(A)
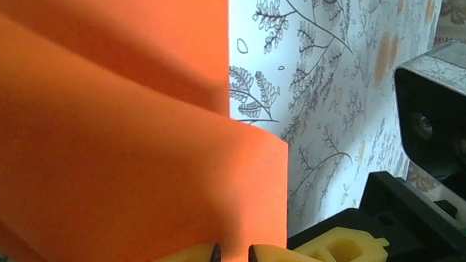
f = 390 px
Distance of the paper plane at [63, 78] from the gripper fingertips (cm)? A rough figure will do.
roughly 6 centimeters
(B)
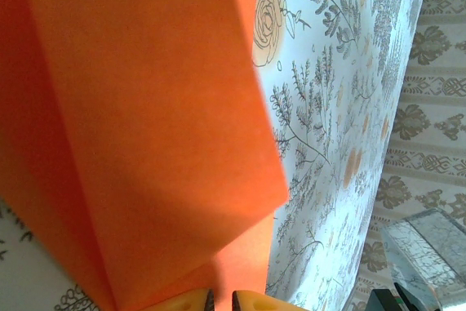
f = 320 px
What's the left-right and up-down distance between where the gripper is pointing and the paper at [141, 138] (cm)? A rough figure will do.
left 2 centimeters / up 5 centimeters
